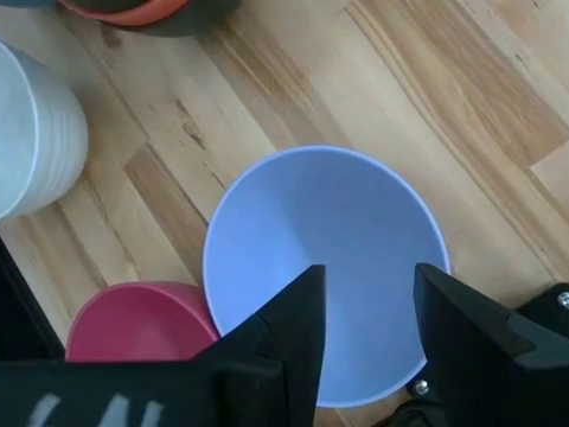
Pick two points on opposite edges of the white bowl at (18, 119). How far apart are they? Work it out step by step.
Real size ≈ 12.3 cm
Edge pixels: (19, 52), (19, 214)
Apparent size = 214 - 52 = 162 px
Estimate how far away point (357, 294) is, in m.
0.278
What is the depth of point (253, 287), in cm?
26.7
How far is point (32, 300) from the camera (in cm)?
40.3
